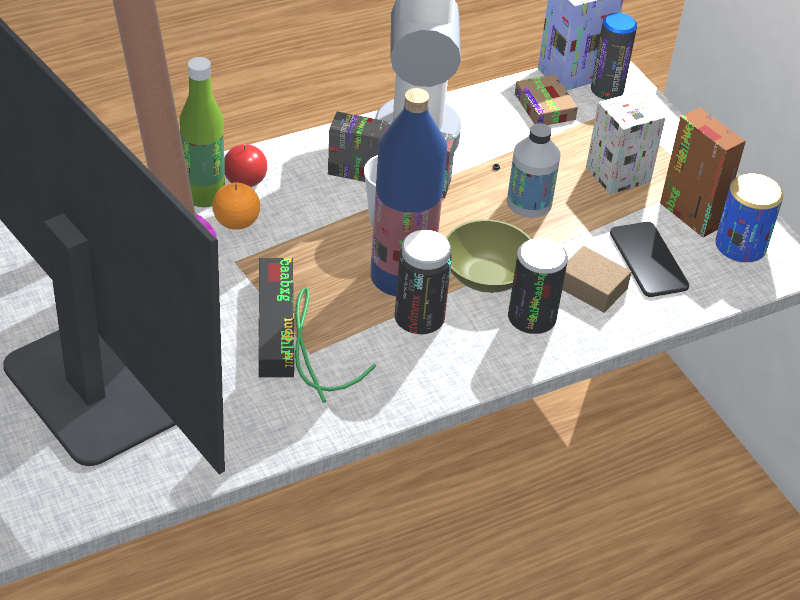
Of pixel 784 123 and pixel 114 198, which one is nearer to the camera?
pixel 114 198

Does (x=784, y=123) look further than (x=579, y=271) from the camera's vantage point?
Yes

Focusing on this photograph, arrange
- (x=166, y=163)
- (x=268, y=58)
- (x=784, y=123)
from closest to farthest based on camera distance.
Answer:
(x=166, y=163) → (x=784, y=123) → (x=268, y=58)

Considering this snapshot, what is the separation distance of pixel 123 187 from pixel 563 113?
38.23 inches

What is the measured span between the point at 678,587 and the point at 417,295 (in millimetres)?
867

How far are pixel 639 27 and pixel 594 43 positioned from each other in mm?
1338

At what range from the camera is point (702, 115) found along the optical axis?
2189 millimetres

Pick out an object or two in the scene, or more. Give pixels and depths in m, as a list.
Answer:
- phone [649,259]: 2.202 m
- monitor [106,277]: 1.775 m

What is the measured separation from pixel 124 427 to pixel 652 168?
0.882 metres

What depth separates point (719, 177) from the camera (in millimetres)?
2171

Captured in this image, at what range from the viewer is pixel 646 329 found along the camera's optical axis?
211.6 centimetres

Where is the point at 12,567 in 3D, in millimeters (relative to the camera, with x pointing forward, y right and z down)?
(1788, -443, 306)

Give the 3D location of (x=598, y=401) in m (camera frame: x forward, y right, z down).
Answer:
(2.876, 0.365, 0.187)

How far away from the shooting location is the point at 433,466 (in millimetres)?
2745

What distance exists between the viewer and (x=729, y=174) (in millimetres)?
2185

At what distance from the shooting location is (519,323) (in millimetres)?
2086

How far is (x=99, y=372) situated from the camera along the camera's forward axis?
6.310 feet

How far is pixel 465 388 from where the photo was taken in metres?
2.021
